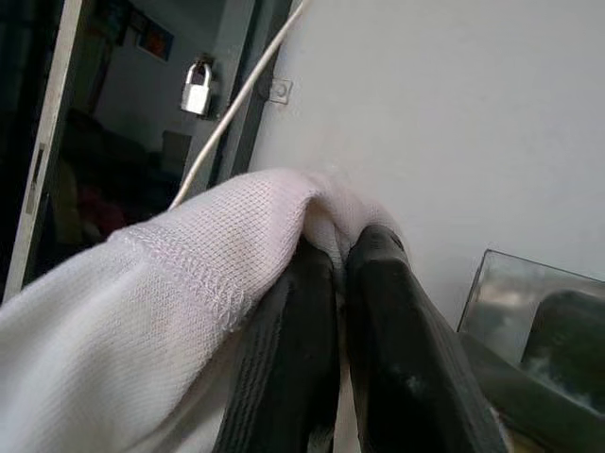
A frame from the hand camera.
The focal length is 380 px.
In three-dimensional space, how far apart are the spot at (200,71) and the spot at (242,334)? My estimate is 68.3 cm.
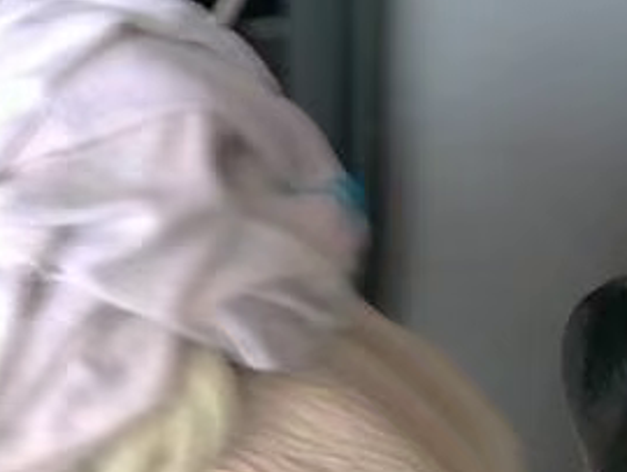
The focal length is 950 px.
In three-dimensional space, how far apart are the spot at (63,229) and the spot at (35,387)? My estimate is 4.6 cm.
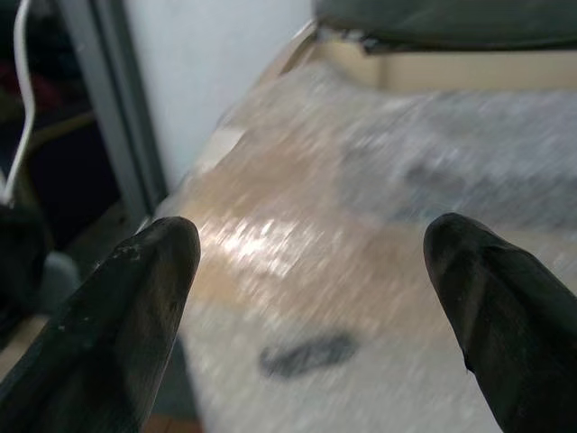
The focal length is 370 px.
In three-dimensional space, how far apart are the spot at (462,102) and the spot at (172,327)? My estimate is 19.4 cm.
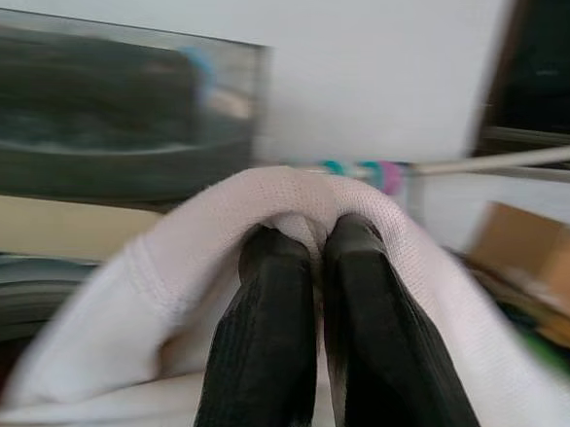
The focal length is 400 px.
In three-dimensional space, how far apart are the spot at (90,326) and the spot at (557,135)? My estimate is 106.6 cm.
